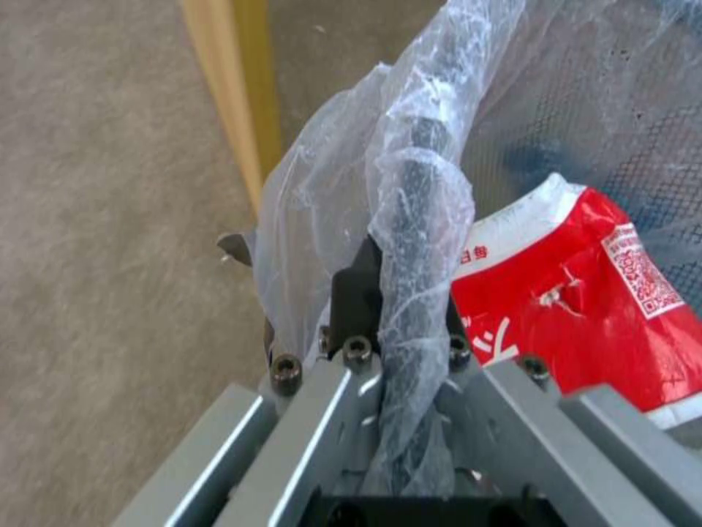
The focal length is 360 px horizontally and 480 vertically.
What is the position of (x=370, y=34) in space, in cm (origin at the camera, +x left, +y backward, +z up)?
(-3.3, -58.3, 28.1)

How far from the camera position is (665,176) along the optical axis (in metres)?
0.172

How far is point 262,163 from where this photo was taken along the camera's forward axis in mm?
310

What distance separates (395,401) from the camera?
0.093 metres

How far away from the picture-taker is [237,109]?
0.320 metres

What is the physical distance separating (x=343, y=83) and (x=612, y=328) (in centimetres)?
46.5

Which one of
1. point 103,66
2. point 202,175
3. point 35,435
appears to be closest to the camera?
point 35,435

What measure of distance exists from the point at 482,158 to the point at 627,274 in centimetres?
7.9

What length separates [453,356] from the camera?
9.5 centimetres

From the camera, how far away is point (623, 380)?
0.153 m

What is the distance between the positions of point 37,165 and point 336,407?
58.7 centimetres

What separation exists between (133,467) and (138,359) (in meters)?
0.086

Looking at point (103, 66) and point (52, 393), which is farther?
point (103, 66)

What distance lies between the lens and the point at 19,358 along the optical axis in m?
0.388

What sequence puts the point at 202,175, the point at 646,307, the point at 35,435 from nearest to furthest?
the point at 646,307, the point at 35,435, the point at 202,175

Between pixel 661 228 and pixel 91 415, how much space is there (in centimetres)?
49.4

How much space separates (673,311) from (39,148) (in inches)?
26.33

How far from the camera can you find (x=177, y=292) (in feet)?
1.399

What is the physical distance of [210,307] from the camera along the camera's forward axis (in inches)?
16.50

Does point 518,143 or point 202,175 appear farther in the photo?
point 202,175

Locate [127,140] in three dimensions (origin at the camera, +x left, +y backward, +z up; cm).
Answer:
(31.3, -49.8, 13.0)

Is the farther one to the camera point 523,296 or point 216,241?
point 216,241

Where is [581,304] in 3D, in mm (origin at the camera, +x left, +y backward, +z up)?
(-111, -169, -15)
